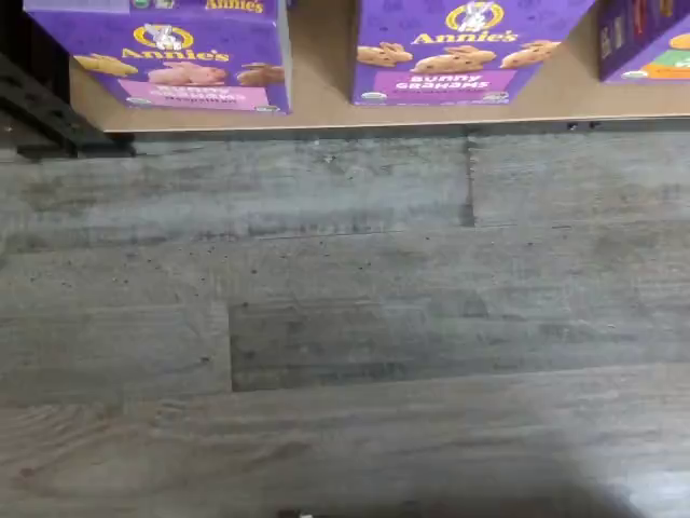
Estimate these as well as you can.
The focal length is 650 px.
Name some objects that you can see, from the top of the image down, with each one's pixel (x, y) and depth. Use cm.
purple cracker box: [640, 40]; 49.7 cm
purple cracker box: [410, 52]; 44.3 cm
purple cracker box: [209, 54]; 41.1 cm
brown shelf: [567, 87]; 57.2 cm

